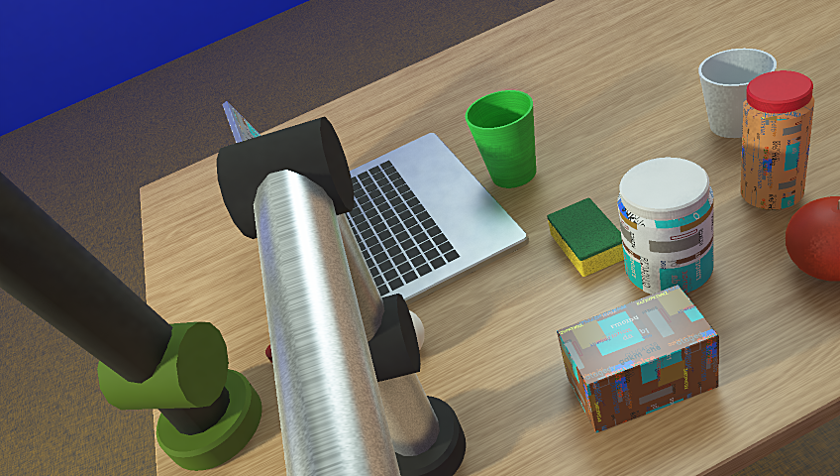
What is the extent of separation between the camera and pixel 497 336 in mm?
725

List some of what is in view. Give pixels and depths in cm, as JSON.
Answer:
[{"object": "cup", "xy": [506, 142], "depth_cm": 84.5}, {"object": "jar", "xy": [667, 225], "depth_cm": 63.2}]

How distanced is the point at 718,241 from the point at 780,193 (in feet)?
0.264

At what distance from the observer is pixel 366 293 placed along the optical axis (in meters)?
0.492

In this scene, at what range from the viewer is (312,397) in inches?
12.04

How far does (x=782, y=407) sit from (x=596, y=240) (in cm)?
24.7

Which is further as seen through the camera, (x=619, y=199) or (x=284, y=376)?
(x=619, y=199)

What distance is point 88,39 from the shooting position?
3.363 m

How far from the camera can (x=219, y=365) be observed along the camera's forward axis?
26.89 inches

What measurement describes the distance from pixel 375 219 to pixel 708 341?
477mm

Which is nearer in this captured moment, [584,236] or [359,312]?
[359,312]

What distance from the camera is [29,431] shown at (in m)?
1.787

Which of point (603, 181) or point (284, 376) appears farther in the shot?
point (603, 181)

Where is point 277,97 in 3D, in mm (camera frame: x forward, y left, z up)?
(2868, 606, 598)

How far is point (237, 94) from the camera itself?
3.009m

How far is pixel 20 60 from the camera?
330.4 centimetres

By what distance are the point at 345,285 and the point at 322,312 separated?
1.10 inches

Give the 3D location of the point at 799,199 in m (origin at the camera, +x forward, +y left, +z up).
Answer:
(0.738, -0.417, 0.042)
